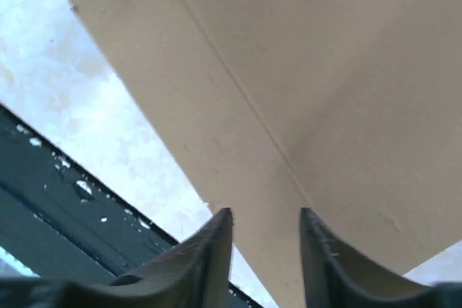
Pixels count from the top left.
The forward distance from the fingertips along the gripper's pointing direction to the box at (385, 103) is 0.079 metres.
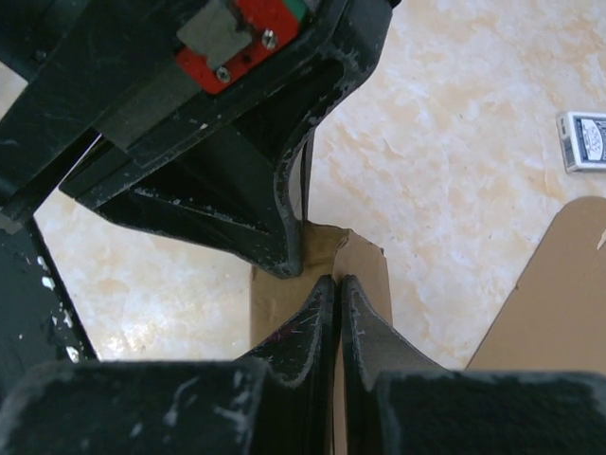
The forward distance from the fingertips along the gripper's pointing direction to the grey card pack is 0.289 metres.
